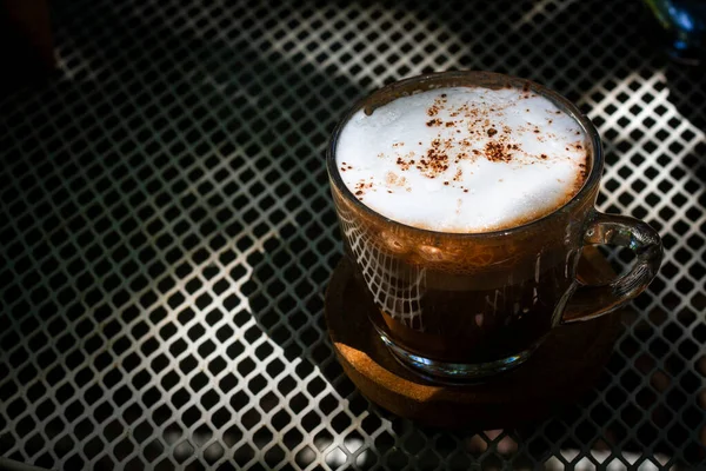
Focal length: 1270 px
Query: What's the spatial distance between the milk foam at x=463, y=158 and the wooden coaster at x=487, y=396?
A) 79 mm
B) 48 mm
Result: A)
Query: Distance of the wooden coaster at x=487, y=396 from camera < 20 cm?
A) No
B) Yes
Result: A)
